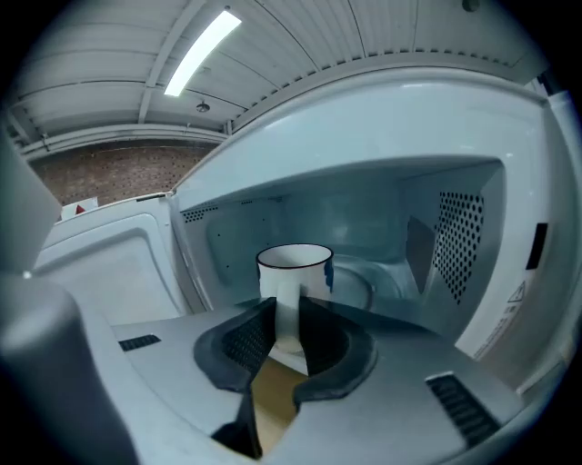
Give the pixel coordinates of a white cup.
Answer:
(294, 272)

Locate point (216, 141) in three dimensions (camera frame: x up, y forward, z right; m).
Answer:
(2.047, 2.599, -1.625)

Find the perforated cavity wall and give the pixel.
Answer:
(458, 241)

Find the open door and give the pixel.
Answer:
[99, 264]

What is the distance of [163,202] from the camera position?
15.7 centimetres

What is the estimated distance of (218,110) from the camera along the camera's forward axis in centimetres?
202.4

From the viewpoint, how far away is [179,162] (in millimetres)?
2147

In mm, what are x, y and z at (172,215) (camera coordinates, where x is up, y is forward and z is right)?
(21, 160, -164)

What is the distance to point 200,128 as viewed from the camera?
7.759 feet

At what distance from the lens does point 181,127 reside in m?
1.746

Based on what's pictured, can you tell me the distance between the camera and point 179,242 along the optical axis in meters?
0.174

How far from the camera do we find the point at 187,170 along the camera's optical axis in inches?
90.99

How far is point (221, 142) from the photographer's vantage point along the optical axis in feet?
9.000
